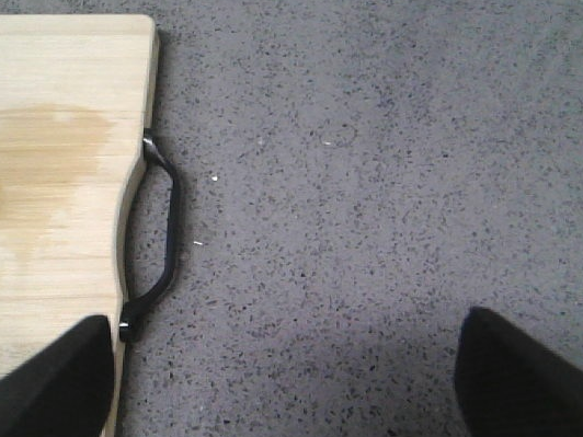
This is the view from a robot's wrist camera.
### Checking: how far is point (281,355) from my camera right now?
a. 25.4cm b. 36.0cm
a. 25.4cm

### I'd like to know the distance between point (81,107) and point (9,338).
a. 2.4cm b. 12.6cm c. 7.2cm d. 4.2cm
b. 12.6cm

### Now find how far point (281,355) is from point (424,297).
a. 1.6cm b. 7.6cm c. 16.8cm d. 3.5cm
b. 7.6cm

### How much depth separates point (60,292) from point (582,69)?
a. 8.7cm b. 16.6cm
a. 8.7cm

### depth of point (81,107)
a. 29.3cm b. 15.0cm
a. 29.3cm

### So how far away from us is point (424,297) in this picture?
a. 26.8cm b. 12.8cm
a. 26.8cm

### Is point (407,231) nearer the camera than point (9,338) is?
a. Yes b. No
b. No

